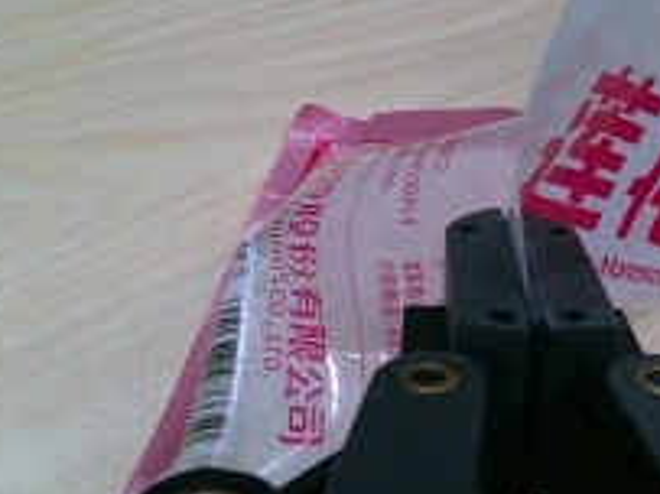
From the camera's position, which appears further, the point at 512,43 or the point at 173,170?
the point at 512,43

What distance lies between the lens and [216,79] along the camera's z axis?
0.24 meters

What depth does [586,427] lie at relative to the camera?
7.6 centimetres

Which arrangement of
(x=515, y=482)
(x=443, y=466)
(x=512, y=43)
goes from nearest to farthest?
(x=443, y=466)
(x=515, y=482)
(x=512, y=43)

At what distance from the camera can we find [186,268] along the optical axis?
196mm

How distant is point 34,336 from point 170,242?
0.04 meters

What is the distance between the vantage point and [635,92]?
97mm

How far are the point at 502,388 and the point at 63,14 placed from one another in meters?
0.22

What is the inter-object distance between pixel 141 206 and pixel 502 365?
148 mm

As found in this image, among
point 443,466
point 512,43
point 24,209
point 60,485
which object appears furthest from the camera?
point 512,43

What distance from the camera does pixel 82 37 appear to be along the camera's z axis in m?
0.25

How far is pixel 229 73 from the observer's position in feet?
0.80

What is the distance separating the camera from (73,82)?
0.23m

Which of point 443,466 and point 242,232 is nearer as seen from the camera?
point 443,466

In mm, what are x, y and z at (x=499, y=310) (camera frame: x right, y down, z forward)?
(20, 8, 83)

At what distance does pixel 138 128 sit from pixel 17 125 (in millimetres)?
32

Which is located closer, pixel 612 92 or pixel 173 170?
pixel 612 92

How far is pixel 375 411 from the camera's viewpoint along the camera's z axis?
0.07m

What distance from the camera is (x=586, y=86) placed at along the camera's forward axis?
9.7 cm

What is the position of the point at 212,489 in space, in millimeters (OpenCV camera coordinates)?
(-10, 21, 64)

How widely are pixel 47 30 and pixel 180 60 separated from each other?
4.2 cm

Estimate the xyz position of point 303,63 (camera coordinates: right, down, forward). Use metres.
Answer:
(-0.008, -0.063, 0.250)

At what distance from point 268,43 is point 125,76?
0.160 feet
